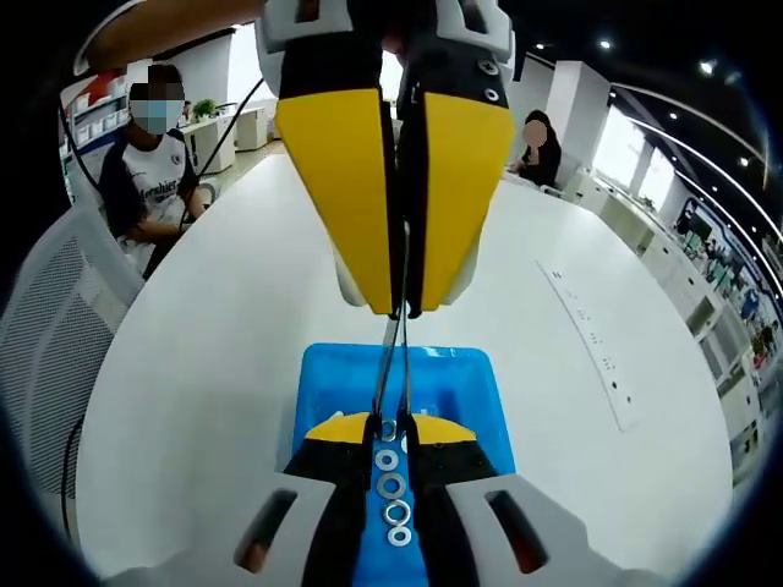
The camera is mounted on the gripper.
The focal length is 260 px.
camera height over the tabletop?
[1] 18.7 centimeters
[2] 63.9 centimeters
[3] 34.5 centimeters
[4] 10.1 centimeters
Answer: [1] 18.7 centimeters
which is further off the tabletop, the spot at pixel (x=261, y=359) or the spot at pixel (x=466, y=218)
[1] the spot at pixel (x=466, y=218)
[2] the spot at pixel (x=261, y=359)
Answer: [1] the spot at pixel (x=466, y=218)
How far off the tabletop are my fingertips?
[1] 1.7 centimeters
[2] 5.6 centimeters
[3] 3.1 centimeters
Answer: [2] 5.6 centimeters
